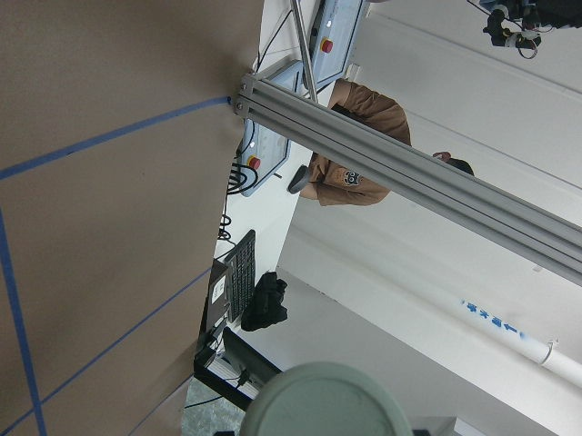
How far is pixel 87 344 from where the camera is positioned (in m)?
0.634

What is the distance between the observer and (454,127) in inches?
93.11

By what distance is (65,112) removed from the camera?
0.403m

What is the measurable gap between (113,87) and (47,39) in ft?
0.290

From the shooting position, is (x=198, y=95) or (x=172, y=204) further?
(x=172, y=204)

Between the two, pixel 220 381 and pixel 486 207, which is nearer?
pixel 486 207

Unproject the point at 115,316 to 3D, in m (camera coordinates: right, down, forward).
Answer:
(-0.276, 0.153, 0.666)

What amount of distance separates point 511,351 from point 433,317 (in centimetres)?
46.9

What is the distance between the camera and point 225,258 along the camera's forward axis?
121.2cm

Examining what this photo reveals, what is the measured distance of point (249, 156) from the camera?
959 millimetres

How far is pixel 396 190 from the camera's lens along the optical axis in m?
0.598

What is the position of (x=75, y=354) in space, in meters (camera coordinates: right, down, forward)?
(-0.316, 0.199, 0.620)

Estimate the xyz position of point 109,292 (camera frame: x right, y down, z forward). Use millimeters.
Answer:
(-265, 107, 616)

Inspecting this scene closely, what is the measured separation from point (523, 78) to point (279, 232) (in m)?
1.560

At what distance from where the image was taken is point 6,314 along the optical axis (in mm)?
465

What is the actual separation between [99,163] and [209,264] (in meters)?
0.439

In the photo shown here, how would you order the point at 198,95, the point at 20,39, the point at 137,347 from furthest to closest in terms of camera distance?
the point at 137,347
the point at 198,95
the point at 20,39

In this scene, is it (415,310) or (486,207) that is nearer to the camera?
(486,207)

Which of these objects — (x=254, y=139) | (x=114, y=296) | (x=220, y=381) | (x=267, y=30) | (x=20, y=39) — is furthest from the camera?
(x=220, y=381)

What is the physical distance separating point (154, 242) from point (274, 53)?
1.612ft

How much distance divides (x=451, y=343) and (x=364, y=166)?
2.101m

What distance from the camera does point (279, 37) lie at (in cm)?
88.8

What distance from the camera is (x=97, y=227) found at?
0.524m
